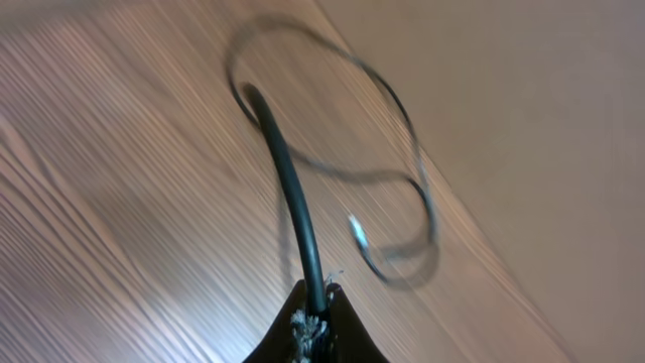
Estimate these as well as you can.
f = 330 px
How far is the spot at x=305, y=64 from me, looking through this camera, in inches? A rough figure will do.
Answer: That's 17 in.
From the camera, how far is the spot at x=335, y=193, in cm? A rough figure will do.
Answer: Somewhere near 40 cm.
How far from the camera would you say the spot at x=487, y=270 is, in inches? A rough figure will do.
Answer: Depth: 20 in.
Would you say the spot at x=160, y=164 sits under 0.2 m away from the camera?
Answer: Nope
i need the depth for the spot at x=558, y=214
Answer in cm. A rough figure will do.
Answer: Roughly 42 cm from the viewpoint.
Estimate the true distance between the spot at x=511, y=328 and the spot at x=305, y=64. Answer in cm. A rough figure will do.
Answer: Straight line: 49 cm.
